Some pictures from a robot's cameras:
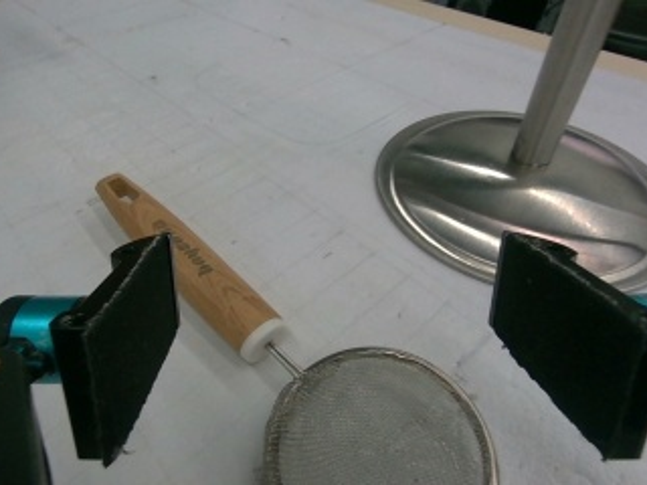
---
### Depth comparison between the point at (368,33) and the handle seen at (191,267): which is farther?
the point at (368,33)

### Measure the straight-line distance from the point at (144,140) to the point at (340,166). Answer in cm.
approx. 12.5 centimetres

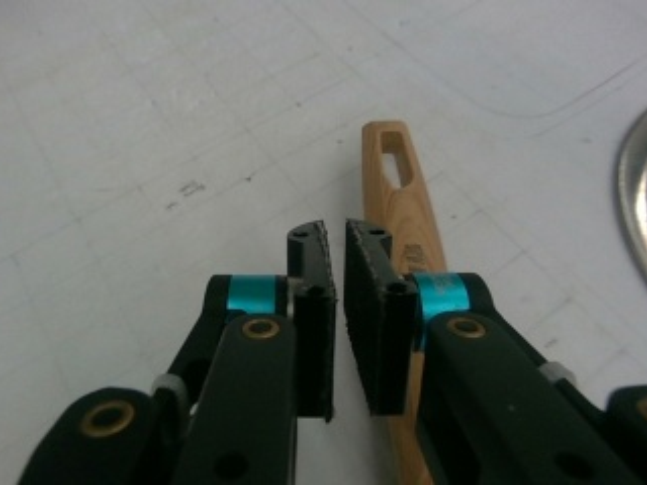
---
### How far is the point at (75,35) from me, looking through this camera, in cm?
approx. 20.0 centimetres

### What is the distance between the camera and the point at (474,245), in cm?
approx. 15.3 centimetres

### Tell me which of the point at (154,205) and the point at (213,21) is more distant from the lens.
the point at (213,21)

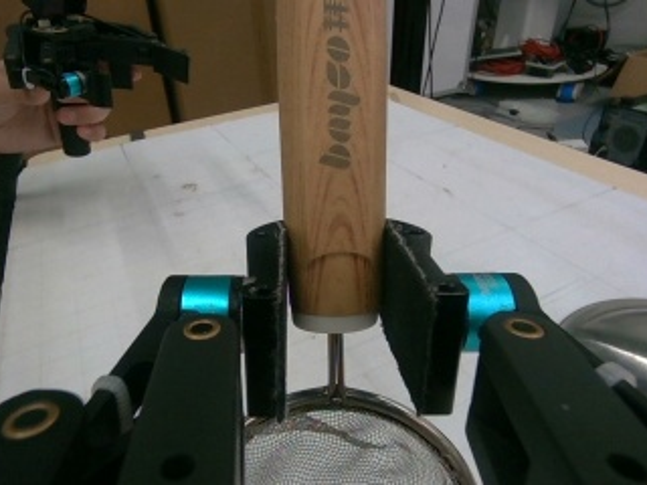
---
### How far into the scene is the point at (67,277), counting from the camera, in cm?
approx. 32.5 centimetres

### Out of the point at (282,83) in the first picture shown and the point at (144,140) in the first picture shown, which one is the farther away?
the point at (282,83) in the first picture shown

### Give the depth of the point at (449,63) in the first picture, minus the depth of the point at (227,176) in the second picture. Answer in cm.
18.0 centimetres

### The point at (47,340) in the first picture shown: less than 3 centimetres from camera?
no

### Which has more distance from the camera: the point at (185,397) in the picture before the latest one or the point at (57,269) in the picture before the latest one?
the point at (57,269) in the picture before the latest one

